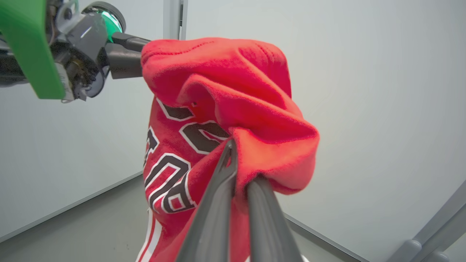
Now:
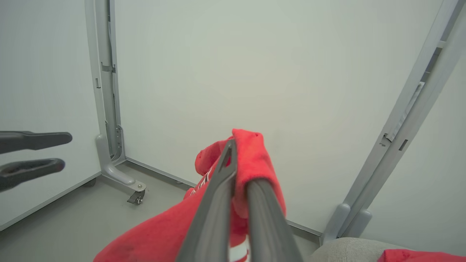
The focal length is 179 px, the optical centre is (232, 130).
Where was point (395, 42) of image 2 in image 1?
out of view
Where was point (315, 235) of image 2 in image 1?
out of view
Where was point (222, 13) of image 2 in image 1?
[297, 22]
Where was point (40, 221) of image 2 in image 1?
[108, 203]
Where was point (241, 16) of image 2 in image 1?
[319, 26]
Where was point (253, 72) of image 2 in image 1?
[325, 85]
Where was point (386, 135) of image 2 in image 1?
out of view
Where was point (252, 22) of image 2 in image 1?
[331, 32]
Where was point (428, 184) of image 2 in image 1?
out of view
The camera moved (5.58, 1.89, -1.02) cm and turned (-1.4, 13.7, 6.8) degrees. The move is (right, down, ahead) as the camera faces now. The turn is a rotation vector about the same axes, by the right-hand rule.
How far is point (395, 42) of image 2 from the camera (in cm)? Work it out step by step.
Same point in image 1: out of view, so can't triangulate
Estimated depth ≈ 43.9 cm
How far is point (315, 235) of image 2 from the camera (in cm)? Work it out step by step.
Same point in image 1: out of view, so can't triangulate
Estimated depth ≈ 65.0 cm
